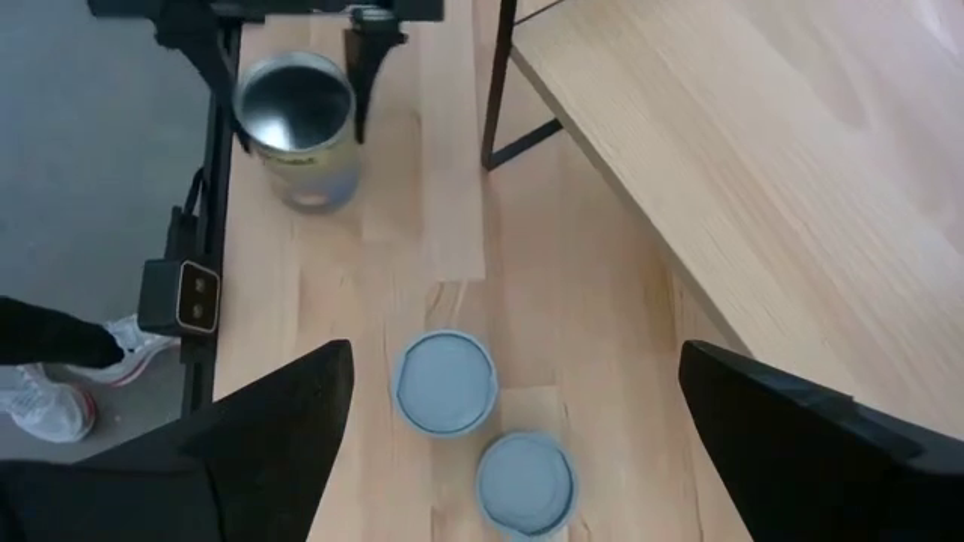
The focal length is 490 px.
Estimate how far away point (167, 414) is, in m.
1.054
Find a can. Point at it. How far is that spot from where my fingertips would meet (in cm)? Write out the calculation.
Where the fingertips would meet: at (526, 356), depth ~ 10.9 cm
Can: at (292, 91), depth ~ 29.1 cm
Forward = object depth - fingertip depth = 29.1 - 10.9 = 18.2 cm
Right of the fingertips ~ -12.2 cm
Down from the fingertips ~ -12.8 cm
Straight-line distance = sqrt(forward**2 + right**2 + down**2) = sqrt(18.2**2 + (-12.2)**2 + (-12.8)**2) = 25.4 cm
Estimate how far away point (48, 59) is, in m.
1.271
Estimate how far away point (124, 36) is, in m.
1.290
